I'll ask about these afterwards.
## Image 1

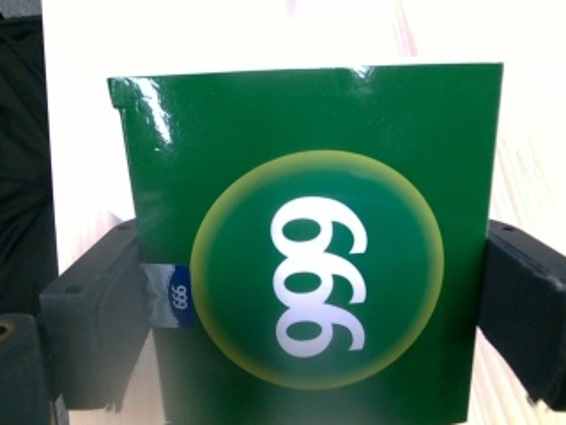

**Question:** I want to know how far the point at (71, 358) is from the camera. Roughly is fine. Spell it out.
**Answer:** seven centimetres

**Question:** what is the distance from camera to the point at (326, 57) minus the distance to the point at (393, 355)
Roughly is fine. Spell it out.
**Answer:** twenty-eight centimetres

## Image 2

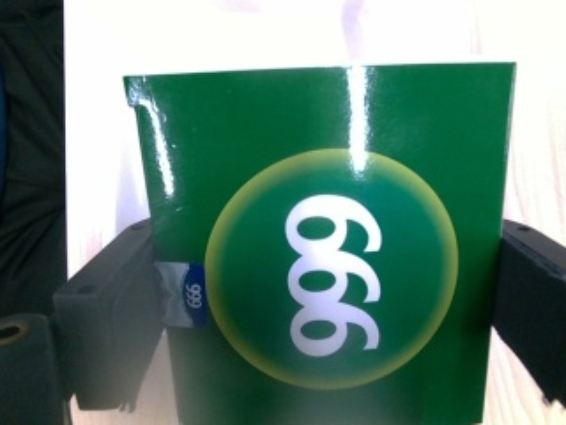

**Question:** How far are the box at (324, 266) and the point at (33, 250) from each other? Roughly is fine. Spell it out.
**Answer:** thirty-nine centimetres

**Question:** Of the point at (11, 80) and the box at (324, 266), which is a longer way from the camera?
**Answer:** the point at (11, 80)

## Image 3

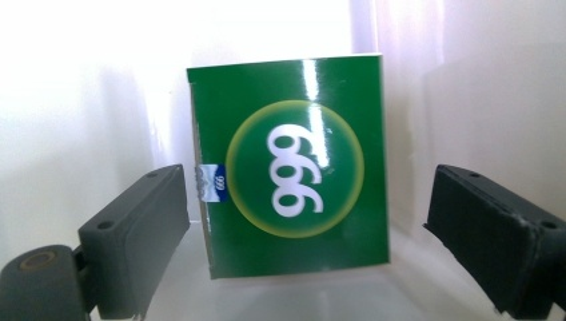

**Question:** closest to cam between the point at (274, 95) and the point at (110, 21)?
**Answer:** the point at (274, 95)

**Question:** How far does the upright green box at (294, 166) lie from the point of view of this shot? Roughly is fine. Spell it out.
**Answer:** eleven centimetres

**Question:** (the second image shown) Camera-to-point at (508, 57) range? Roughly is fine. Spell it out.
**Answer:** thirty-two centimetres

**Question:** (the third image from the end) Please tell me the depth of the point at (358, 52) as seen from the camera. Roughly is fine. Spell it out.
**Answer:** thirty-seven centimetres

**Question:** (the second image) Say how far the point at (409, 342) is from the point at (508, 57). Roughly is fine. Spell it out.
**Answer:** thirty-three centimetres

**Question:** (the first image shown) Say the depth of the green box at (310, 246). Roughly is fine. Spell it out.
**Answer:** eight centimetres

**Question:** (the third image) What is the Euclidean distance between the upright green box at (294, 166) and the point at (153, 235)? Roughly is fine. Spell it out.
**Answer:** six centimetres

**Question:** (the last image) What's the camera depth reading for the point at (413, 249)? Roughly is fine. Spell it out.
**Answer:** twenty centimetres

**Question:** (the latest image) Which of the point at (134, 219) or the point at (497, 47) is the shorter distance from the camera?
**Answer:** the point at (134, 219)

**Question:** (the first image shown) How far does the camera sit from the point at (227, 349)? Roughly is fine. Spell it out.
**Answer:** nine centimetres

